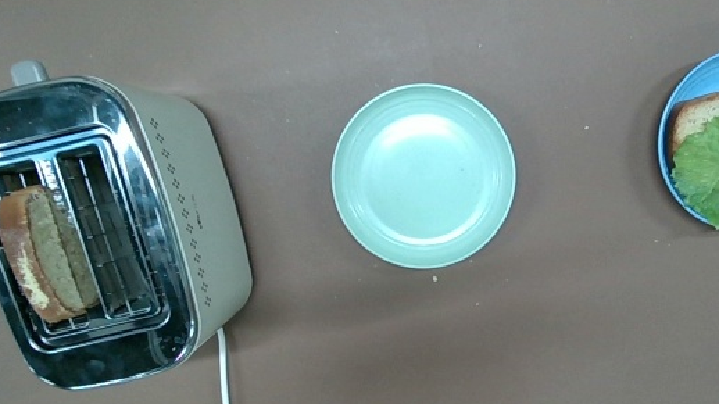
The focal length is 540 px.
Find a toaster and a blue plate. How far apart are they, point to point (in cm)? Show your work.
Toaster: pixel (127, 157), depth ≈ 41.8 cm
Blue plate: pixel (422, 161), depth ≈ 59.2 cm
Gap in the image plane ≈ 23.4 cm
Depth gap = 59.2 - 41.8 = 17.4 cm
Straight-line distance = √(gap in the image plane² + depth gap²) = √(23.4² + 17.4²) = 29.2 cm
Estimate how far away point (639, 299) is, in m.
0.630
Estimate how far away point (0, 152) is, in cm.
41.1
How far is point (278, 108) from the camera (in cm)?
59.0
